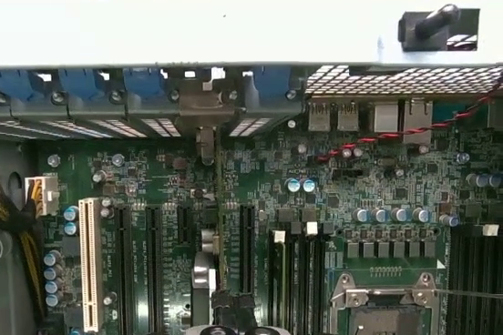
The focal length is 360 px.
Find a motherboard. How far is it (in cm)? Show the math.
Position in the image: (337, 241)
Opposite edges: (43, 231), (452, 241)
Size in pixels = sqrt((452 - 43)^2 + (241 - 231)^2) = 409 px
Real size ≈ 27.7 cm
Distance = focal length * real size / size in pixels = 360 * 27.7 / 409 = 24.4 cm
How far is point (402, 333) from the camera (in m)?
0.246
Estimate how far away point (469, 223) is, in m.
0.241
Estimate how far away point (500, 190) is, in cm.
24.1
